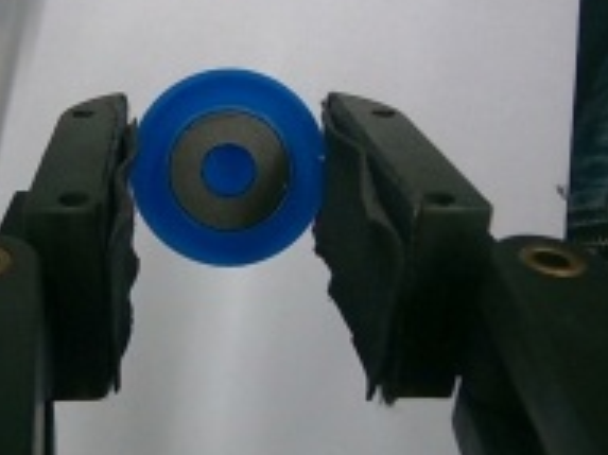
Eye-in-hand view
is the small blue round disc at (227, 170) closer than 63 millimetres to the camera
Nope.
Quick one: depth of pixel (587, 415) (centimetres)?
5.9 centimetres.
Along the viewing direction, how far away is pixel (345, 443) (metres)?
0.168 metres.
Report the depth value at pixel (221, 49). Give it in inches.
6.9 inches.
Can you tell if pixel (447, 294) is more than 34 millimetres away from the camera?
Yep.
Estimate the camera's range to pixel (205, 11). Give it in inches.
6.9 inches.
